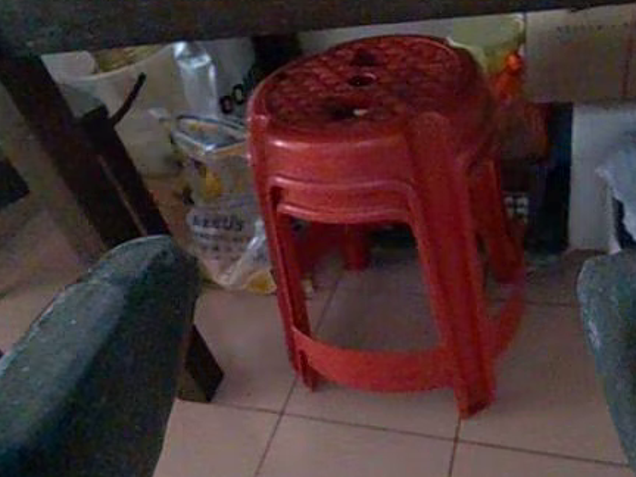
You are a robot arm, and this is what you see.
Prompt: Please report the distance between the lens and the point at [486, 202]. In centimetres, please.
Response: 90.4 centimetres

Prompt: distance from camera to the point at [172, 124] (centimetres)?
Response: 105.9 centimetres

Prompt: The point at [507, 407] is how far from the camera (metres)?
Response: 0.863 metres

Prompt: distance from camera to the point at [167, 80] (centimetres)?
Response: 116.3 centimetres

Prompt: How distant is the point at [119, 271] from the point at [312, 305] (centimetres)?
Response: 104.3 centimetres

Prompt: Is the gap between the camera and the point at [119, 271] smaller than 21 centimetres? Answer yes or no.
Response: yes

